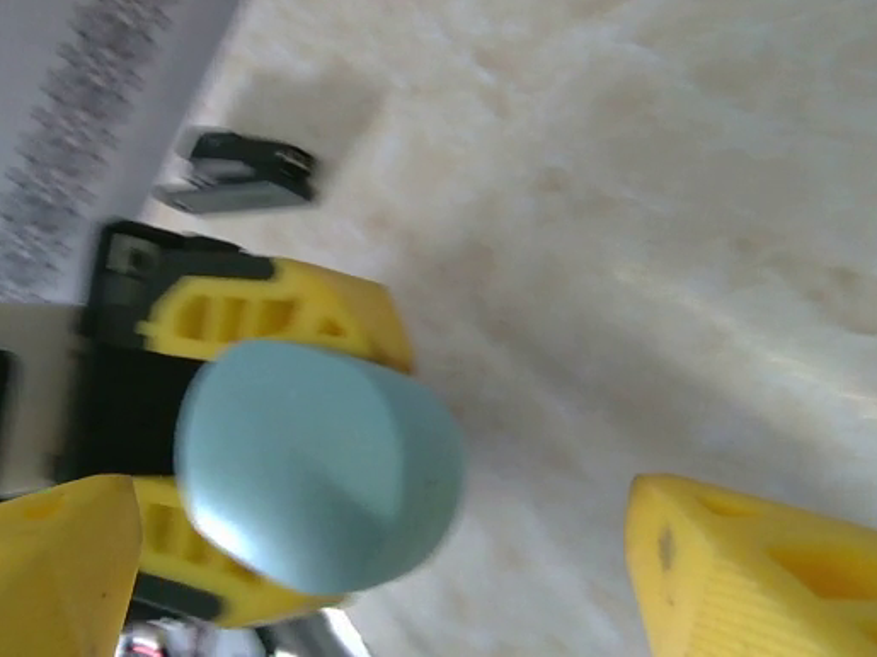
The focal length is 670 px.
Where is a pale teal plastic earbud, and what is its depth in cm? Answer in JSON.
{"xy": [319, 462], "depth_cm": 11.1}
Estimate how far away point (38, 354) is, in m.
0.179
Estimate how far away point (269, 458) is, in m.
0.115
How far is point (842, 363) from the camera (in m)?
0.238
